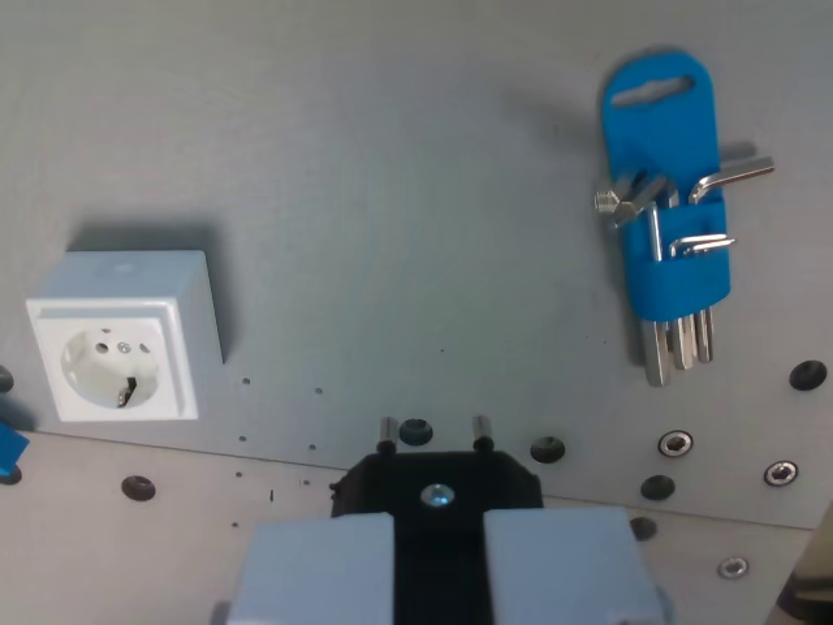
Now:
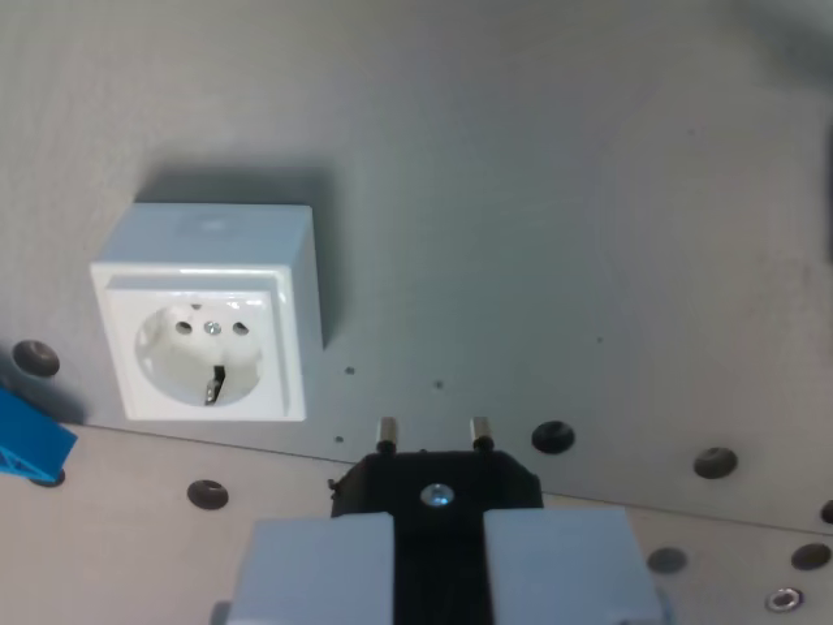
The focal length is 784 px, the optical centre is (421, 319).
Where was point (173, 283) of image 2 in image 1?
[87, 313]
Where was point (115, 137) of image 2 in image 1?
[48, 203]
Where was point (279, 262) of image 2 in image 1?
[168, 295]
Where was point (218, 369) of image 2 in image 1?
[130, 380]
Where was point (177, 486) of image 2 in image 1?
[113, 481]
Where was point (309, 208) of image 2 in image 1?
[201, 253]
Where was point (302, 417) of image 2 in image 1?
[195, 416]
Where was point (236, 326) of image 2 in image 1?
[141, 345]
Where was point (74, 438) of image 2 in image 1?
[27, 441]
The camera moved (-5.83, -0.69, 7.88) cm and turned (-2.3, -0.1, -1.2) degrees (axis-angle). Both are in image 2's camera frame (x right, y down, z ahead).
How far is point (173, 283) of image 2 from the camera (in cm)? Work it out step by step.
In image 1: (87, 313)
Lens distortion: small
With the camera's turn undone = (87, 313) rotated by (2.3, 0.1, 1.2) degrees = (89, 275)
Shift in x = 89 - 173 = -84 px
Pixels from centre = 89 - 421 = -332 px
Depth = (focal length * move right - pixels from centre * move ahead) / shift = (784 * (-5.83) - (-332) * 7.88) / (-84) = (-4570.72 - (-2616.16)) / (-84) = -1954.56 / (-84) = 23.3 cm
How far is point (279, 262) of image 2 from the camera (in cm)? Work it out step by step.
In image 1: (168, 295)
Lens distortion: small
With the camera's turn undone = (168, 295) rotated by (2.3, 0.1, 1.2) degrees = (170, 258)
Shift in x = 170 - 279 = -109 px
Pixels from centre = 170 - 421 = -251 px
Depth = (focal length * move right - pixels from centre * move ahead) / shift = (784 * (-5.83) - (-251) * 7.88) / (-109) = (-4570.72 - (-1977.88)) / (-109) = -2592.84 / (-109) = 23.8 cm
